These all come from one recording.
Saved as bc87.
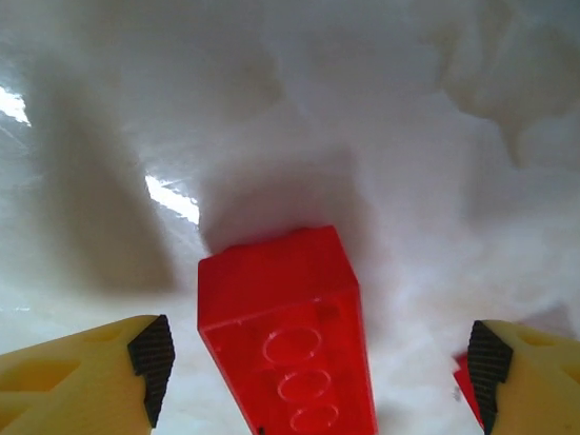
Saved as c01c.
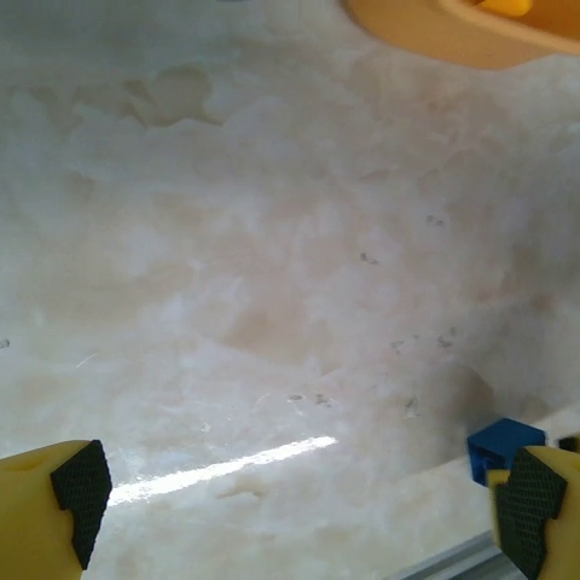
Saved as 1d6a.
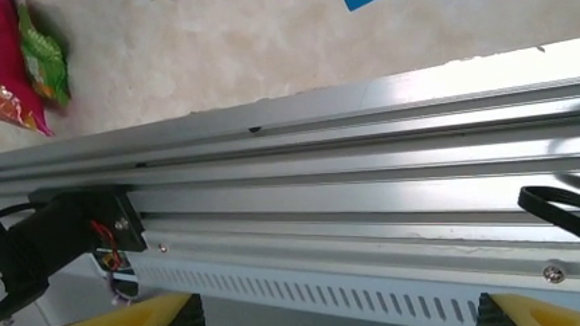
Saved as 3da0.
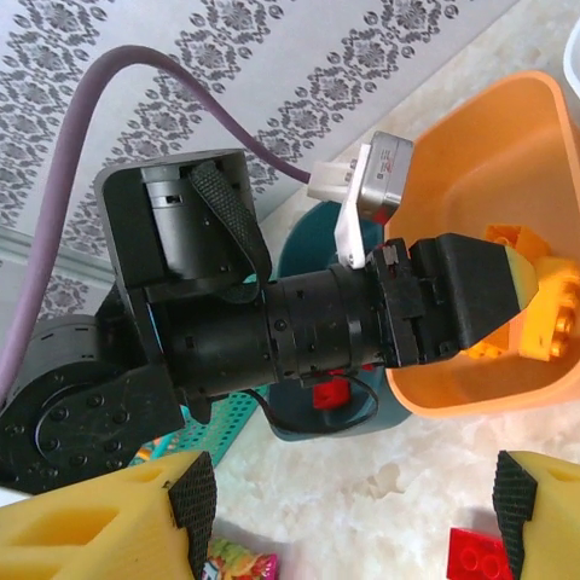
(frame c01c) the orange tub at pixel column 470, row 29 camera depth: 21.8 cm
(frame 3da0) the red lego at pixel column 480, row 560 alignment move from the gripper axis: 8.1 cm to the right and 21.2 cm down
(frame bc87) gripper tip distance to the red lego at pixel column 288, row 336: 1.1 cm
